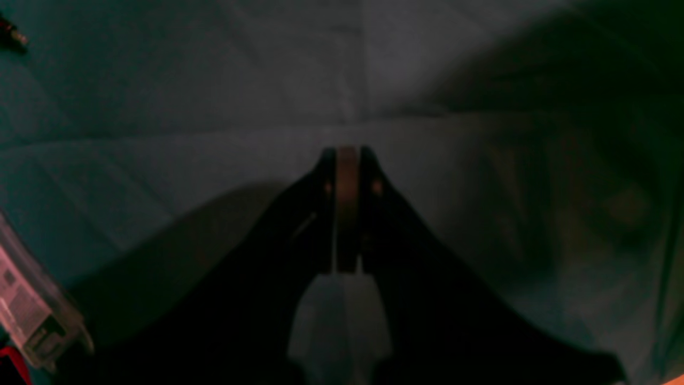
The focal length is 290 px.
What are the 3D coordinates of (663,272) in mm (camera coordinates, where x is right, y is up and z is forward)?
(155, -38, 139)

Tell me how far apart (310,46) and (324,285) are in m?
0.117

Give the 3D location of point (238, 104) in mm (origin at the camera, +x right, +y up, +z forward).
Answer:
(-52, 43, 139)

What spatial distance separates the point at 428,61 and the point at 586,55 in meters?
0.068

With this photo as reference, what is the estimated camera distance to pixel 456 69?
129 millimetres

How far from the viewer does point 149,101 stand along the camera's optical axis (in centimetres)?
14.1

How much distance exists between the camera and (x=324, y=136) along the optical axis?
138 millimetres

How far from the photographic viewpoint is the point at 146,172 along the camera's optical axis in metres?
0.148

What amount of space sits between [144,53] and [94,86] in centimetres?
3.2

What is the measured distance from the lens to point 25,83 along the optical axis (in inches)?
5.66

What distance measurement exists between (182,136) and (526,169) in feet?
0.545

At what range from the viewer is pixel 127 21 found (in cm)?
13.5

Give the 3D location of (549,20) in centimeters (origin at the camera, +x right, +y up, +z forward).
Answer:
(8.7, 7.5, 12.3)

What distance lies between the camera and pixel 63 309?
0.156m

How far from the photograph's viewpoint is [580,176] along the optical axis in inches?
5.25

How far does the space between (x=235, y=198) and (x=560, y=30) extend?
0.167 metres

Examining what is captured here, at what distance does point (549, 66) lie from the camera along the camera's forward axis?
126mm

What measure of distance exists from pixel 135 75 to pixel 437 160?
0.151m
